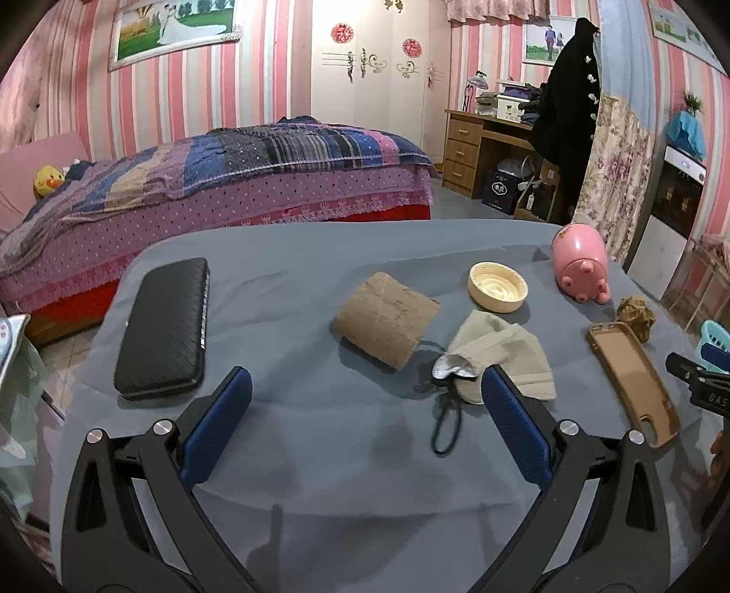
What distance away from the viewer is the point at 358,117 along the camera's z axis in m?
2.201

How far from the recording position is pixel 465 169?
2.141 metres

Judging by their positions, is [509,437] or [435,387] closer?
[509,437]

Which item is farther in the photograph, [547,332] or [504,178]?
[504,178]

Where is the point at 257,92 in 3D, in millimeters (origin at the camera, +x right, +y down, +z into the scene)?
(-1051, -1930, 2106)

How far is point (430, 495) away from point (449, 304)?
164 millimetres

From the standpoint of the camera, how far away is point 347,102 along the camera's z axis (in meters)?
2.073

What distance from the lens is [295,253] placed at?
291 mm

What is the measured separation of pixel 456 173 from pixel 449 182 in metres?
0.126

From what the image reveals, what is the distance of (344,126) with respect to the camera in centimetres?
133.8

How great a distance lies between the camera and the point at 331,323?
0.217m

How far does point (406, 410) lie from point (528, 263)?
252 mm

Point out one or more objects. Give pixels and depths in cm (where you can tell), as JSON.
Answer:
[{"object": "crumpled brown paper wad", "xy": [634, 316]}, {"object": "pink pig mug", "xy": [581, 263], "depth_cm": 23.5}, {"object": "cream dish", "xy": [496, 287], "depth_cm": 25.8}, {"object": "cardboard tube", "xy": [386, 325], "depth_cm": 17.9}, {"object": "grey-covered table", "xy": [320, 256], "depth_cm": 29.0}, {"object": "brown phone case", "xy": [634, 377]}]

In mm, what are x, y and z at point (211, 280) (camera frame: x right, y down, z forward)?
(-152, -10, 251)

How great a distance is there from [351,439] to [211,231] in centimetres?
30.2

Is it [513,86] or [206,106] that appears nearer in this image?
[513,86]

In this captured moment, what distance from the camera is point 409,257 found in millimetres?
290

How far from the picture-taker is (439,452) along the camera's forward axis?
14.0cm
